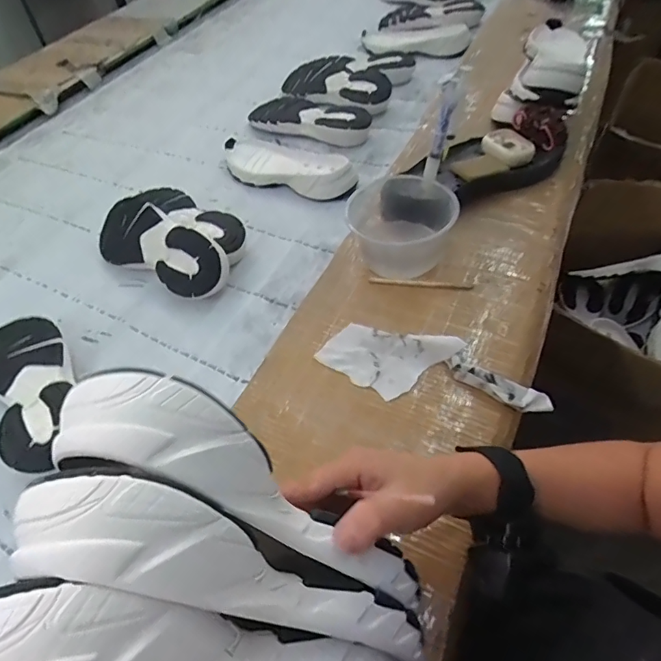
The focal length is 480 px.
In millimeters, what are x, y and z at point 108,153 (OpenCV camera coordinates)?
(-450, -359, 970)

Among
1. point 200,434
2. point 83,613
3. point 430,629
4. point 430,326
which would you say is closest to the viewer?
point 83,613

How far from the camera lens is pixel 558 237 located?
0.636 meters

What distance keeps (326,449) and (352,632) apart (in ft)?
0.720

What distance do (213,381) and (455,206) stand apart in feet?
1.184

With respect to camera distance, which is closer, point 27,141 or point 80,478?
point 80,478

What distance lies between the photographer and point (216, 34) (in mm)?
1303

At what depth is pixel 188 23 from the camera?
1440 millimetres

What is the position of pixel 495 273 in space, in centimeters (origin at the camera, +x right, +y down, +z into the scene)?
(20.7, -7.2, 60.1)

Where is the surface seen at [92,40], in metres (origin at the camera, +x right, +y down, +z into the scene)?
(-0.631, -0.771, 1.270)

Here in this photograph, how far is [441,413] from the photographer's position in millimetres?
483

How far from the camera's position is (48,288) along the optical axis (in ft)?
2.326

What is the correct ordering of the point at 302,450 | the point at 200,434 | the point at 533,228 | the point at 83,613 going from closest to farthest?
1. the point at 83,613
2. the point at 200,434
3. the point at 302,450
4. the point at 533,228

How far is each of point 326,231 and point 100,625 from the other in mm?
617

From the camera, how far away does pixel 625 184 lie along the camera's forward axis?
0.964 metres

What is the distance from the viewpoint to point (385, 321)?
576mm

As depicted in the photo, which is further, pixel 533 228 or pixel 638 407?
pixel 638 407

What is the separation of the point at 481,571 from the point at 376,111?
0.886 metres

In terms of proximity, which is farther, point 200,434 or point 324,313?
point 324,313

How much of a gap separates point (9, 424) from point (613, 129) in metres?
1.338

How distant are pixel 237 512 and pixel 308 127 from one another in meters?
0.822

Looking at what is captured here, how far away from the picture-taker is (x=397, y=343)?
53.0 cm

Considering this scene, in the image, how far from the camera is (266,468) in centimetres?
24.7
